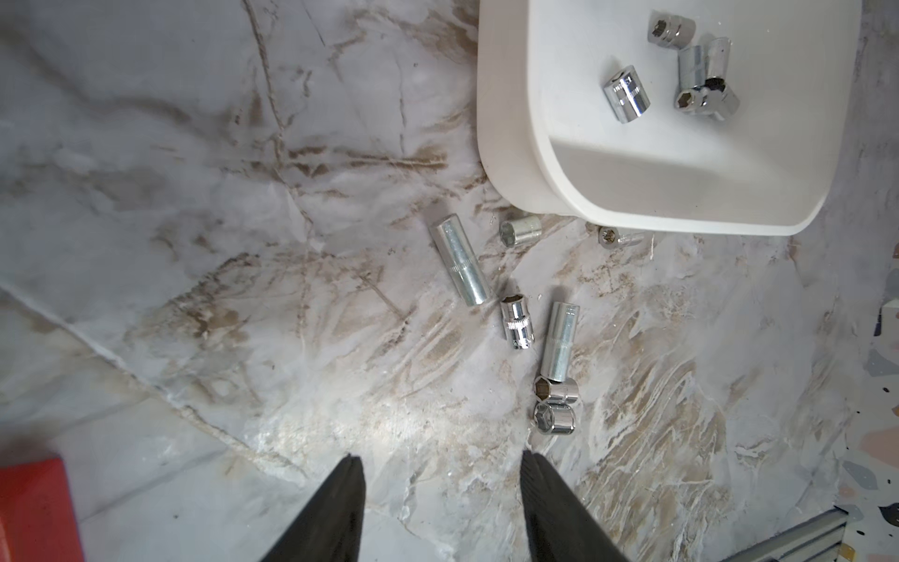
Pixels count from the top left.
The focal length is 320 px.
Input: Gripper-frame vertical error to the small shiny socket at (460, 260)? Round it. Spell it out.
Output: Up three centimetres.
